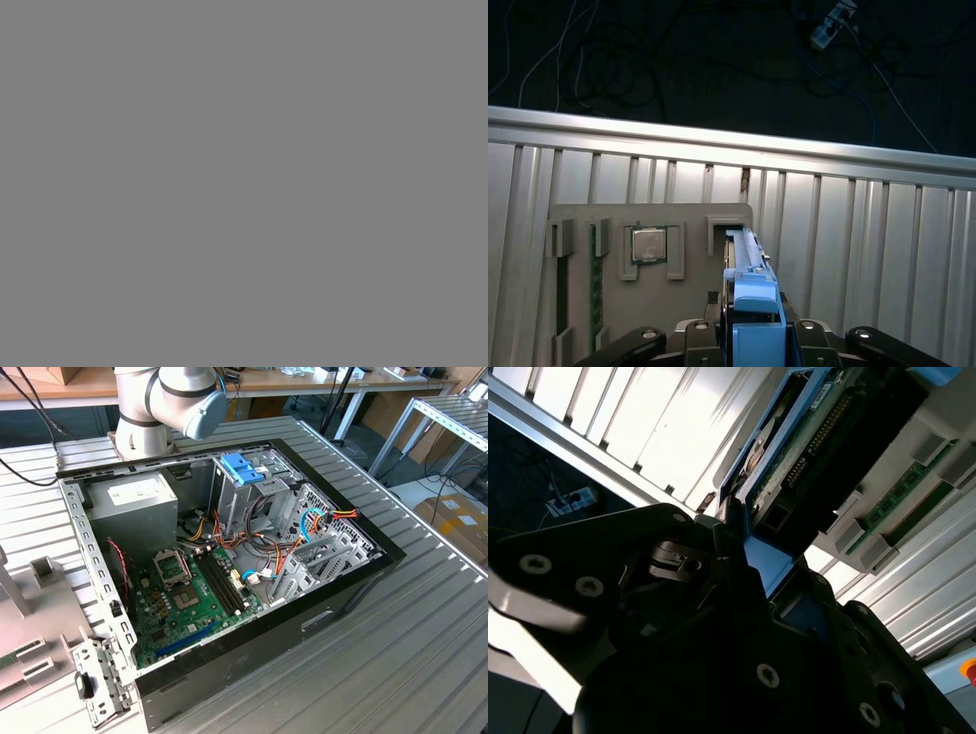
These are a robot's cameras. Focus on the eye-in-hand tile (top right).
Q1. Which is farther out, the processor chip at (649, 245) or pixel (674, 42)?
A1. pixel (674, 42)

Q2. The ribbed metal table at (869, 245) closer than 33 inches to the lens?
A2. Yes

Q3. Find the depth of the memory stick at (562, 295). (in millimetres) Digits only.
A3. 298

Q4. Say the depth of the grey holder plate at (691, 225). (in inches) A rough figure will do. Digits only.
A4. 12

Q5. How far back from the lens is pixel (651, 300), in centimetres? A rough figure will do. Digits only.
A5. 31

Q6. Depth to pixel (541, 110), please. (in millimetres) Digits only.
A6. 1136

